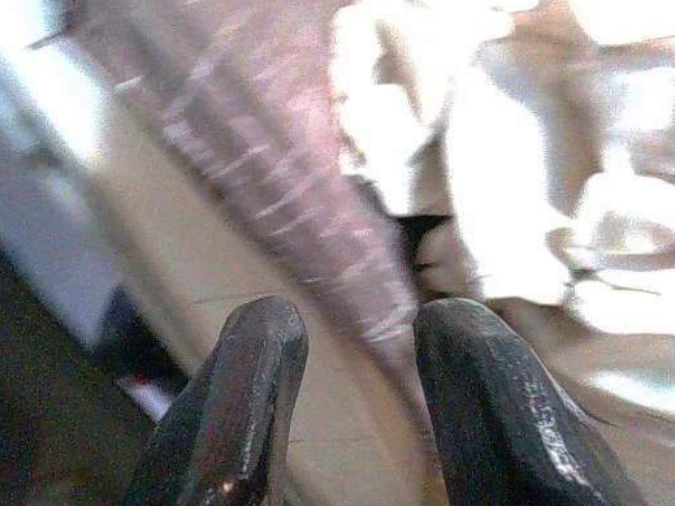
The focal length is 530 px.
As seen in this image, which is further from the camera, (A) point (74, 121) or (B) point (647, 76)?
(A) point (74, 121)

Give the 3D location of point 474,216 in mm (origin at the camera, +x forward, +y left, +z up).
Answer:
(288, -73, 19)

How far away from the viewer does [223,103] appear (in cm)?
27.0

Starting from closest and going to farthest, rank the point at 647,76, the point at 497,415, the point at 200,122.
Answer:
the point at 497,415
the point at 647,76
the point at 200,122

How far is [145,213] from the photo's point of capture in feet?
1.617

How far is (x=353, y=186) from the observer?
0.342 metres

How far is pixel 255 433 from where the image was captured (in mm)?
62

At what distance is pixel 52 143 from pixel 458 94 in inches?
13.27

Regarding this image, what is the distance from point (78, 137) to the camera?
0.441 m

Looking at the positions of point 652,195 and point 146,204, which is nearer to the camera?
point 652,195

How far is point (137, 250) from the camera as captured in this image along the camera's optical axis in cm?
52.4

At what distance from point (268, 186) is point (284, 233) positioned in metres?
0.030

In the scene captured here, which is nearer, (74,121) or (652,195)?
(652,195)

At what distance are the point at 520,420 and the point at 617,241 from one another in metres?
0.211

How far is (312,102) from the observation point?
0.352 metres

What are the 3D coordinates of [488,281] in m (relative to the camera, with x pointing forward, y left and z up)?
(0.267, -0.076, -0.015)

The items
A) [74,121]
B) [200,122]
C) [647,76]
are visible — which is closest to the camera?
[647,76]

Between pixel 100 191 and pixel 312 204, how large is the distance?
271 mm

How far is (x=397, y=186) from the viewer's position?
359 mm

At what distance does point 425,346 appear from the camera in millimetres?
101

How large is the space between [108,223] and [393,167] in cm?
29.6

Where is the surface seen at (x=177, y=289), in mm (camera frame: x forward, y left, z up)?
(557, 172, -40)

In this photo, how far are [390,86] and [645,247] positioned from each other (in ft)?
0.697
